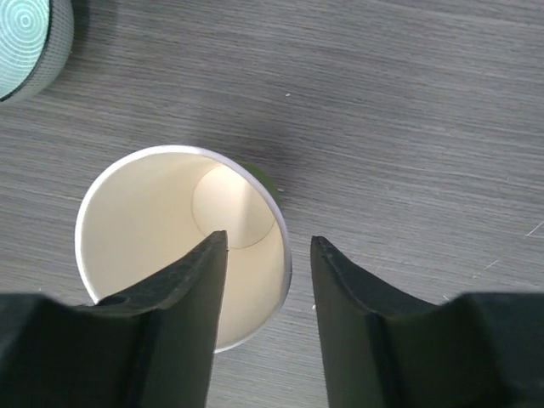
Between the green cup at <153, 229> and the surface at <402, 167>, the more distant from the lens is the surface at <402, 167>.
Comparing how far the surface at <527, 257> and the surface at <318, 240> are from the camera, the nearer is the surface at <318, 240>.
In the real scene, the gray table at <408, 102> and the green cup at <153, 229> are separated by 17.6 cm, point to point.
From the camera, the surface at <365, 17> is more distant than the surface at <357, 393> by 13.2 cm.
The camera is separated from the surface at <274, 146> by 22.9 cm.
